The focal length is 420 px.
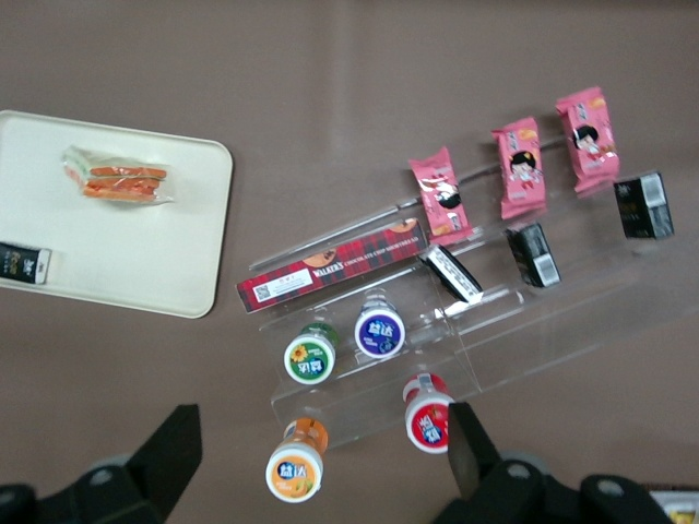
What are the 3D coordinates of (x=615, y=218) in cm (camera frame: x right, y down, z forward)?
(37.5, -6.3, 59.9)

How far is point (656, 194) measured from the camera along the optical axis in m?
0.46

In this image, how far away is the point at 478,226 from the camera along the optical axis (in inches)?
24.04

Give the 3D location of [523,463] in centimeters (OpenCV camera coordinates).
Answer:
(3.9, 4.7, 9.7)

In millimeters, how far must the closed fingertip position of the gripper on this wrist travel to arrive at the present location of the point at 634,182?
470

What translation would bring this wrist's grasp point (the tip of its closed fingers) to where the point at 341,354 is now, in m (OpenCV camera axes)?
(-0.008, 0.072, 0.421)

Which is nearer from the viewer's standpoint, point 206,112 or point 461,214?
point 461,214

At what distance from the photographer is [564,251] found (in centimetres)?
60.6

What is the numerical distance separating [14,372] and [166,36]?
1.878 ft

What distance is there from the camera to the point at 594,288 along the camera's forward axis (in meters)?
0.60

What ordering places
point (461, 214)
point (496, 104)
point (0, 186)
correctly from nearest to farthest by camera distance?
point (461, 214), point (496, 104), point (0, 186)

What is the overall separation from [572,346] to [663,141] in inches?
12.60

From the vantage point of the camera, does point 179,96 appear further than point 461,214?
Yes

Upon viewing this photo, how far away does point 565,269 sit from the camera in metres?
0.61

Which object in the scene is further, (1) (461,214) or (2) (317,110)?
(2) (317,110)

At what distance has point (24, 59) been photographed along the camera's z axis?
24.75 inches

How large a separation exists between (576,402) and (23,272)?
2.777ft

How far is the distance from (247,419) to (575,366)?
0.50 metres

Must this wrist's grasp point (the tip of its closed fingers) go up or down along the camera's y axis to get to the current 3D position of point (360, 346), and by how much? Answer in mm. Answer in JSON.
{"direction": "down", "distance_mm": 38}

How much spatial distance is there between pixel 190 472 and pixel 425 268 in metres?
0.49

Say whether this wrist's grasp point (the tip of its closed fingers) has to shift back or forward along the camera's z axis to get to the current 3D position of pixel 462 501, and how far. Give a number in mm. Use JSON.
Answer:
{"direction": "back", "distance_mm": 75}

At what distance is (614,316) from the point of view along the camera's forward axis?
605 millimetres

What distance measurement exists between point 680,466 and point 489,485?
740 mm

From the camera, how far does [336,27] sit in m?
0.60

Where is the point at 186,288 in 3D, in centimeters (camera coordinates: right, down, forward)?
(-25.5, 4.0, 63.6)

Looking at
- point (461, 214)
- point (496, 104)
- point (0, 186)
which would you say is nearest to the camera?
point (461, 214)

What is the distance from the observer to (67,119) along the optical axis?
630 millimetres
